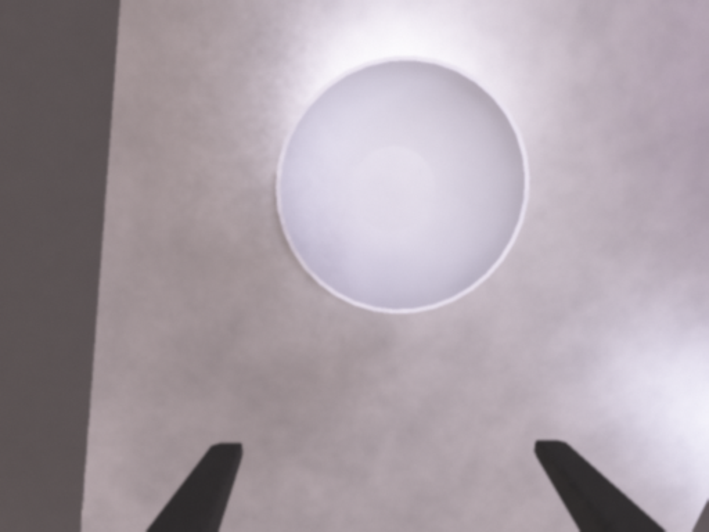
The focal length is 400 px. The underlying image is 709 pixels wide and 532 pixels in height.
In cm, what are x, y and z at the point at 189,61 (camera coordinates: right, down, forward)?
(-13.3, -16.4, 32.1)

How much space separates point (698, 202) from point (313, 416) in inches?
15.91

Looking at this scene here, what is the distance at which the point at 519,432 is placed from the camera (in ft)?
1.326

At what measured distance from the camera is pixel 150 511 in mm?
420

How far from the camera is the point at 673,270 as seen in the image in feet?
1.204

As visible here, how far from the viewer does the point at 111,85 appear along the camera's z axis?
1.153 metres

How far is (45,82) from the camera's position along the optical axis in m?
1.149

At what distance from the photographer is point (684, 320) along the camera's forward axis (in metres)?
0.378

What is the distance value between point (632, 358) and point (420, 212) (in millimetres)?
255

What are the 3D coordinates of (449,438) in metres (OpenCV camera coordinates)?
(0.096, 0.175, 0.404)

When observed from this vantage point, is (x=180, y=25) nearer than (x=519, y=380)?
Yes

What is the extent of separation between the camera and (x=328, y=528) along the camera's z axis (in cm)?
42.8

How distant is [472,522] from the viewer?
1.407 feet

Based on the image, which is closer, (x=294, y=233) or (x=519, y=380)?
(x=294, y=233)

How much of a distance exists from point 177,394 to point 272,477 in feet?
0.426

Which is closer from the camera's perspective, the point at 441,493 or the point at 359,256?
the point at 359,256

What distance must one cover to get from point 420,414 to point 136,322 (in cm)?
28.7
